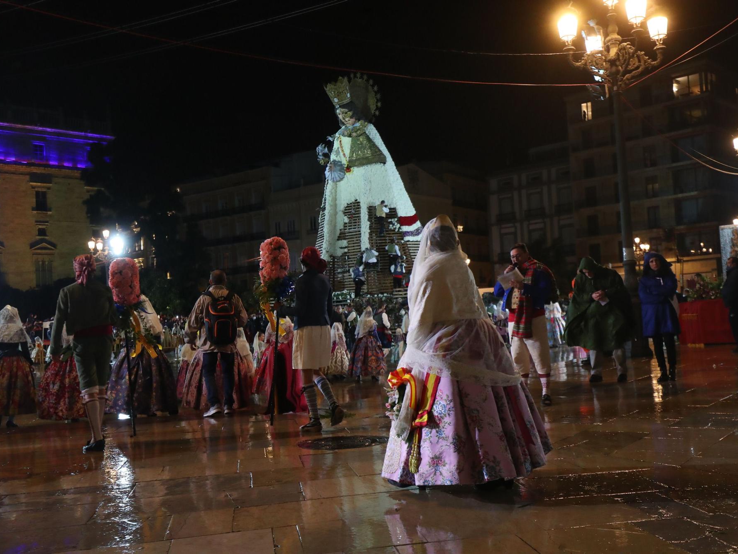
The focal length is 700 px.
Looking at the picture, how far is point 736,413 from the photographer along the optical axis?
253 inches

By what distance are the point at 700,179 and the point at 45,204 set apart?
164 feet

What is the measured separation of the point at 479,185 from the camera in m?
59.2

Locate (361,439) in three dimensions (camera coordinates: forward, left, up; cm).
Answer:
(623, 6, -145)

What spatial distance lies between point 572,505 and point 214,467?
277cm

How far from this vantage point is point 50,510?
4.24 metres

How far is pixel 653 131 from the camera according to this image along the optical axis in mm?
50857

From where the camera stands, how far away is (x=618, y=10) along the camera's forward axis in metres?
12.9

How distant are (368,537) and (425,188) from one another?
48.7 metres

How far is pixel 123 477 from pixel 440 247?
2878mm

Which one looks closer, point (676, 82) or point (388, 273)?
point (388, 273)

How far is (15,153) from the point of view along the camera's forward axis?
55672 millimetres

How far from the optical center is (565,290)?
4710 centimetres

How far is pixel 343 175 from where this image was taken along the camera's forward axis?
17049 mm

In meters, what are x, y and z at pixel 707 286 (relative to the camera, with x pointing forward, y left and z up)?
(16.87, -8.18, -0.23)

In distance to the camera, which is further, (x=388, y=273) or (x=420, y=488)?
(x=388, y=273)

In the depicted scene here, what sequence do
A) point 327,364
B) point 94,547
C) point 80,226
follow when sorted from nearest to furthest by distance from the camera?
1. point 94,547
2. point 327,364
3. point 80,226

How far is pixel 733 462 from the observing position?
4577 mm

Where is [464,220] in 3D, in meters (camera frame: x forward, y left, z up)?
(57.03, -7.79, 4.57)

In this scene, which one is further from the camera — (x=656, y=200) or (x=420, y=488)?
(x=656, y=200)

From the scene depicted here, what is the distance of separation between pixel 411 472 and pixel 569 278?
47633 millimetres

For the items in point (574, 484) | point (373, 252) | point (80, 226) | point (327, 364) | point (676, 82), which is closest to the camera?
point (574, 484)

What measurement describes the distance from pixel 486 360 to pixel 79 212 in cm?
6040
